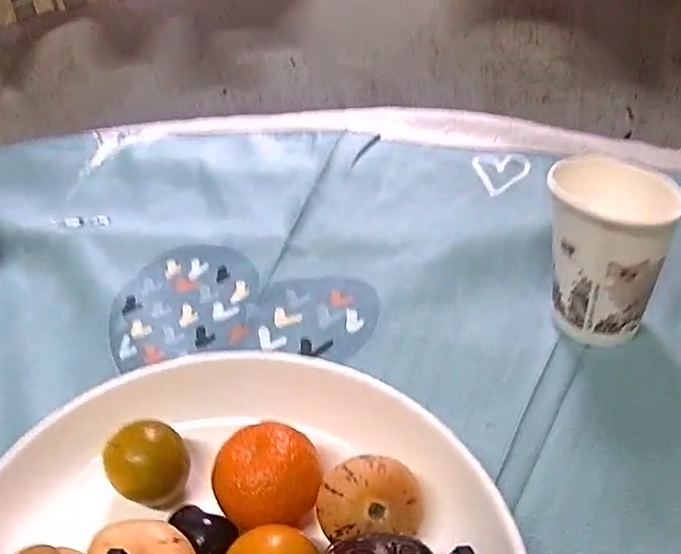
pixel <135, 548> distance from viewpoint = 18.0 centimeters
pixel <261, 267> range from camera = 36.3 centimeters
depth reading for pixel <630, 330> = 28.5 centimeters
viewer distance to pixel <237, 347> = 31.9 centimeters
